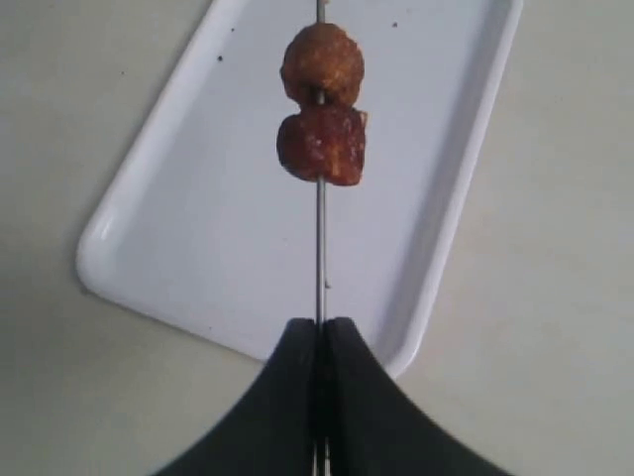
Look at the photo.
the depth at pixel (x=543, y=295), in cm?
Approx. 21.2 cm.
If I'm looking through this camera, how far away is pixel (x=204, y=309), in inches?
Approx. 9.7 in.
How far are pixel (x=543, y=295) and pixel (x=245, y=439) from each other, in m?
Approx. 0.179 m.
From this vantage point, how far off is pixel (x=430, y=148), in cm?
Approx. 25.4 cm.
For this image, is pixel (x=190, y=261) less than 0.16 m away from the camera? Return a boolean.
False
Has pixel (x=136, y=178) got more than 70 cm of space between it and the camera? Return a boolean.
False
